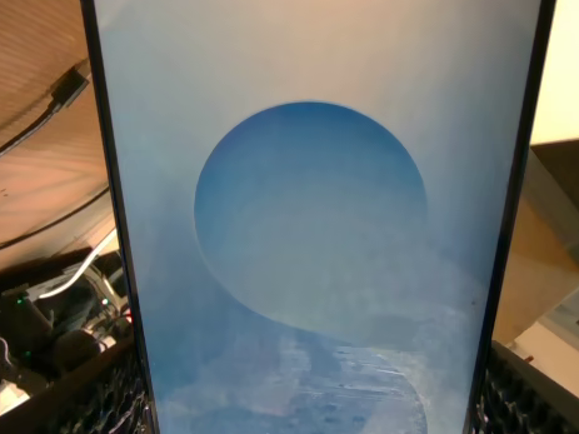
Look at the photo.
What is the direct line distance between the spot at pixel (560,299) and the spot at pixel (388,29), in millimeters? Number only.

1132

Depth ordering question: the spot at pixel (560,299) in front of the spot at pixel (183,178) relative to the camera? Write 1 for yes and 0 for no.

0

I need to know which is nearer the camera, the spot at pixel (388,29) or the spot at pixel (480,415).

spot at pixel (388,29)

At what distance from the camera does the spot at pixel (398,414) appear, in millimeters? Number only.

87

